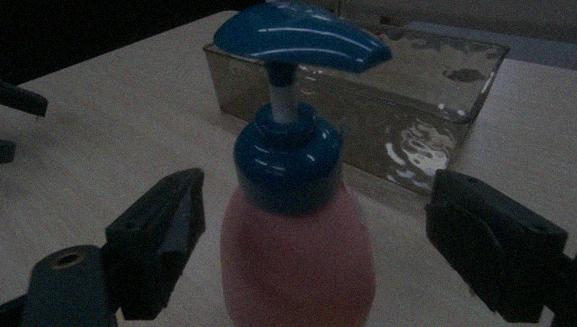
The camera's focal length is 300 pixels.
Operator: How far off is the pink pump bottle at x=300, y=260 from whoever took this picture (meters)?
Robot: 0.099 meters
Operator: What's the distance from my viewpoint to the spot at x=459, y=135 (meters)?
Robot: 0.197 meters
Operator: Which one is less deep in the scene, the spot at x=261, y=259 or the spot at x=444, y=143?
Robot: The spot at x=261, y=259
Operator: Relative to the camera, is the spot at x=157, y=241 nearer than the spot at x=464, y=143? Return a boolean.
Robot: True
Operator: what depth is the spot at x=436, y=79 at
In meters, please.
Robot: 0.328 meters
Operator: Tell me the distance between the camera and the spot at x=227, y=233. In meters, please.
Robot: 0.093 meters
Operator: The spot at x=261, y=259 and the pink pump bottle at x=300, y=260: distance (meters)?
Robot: 0.013 meters
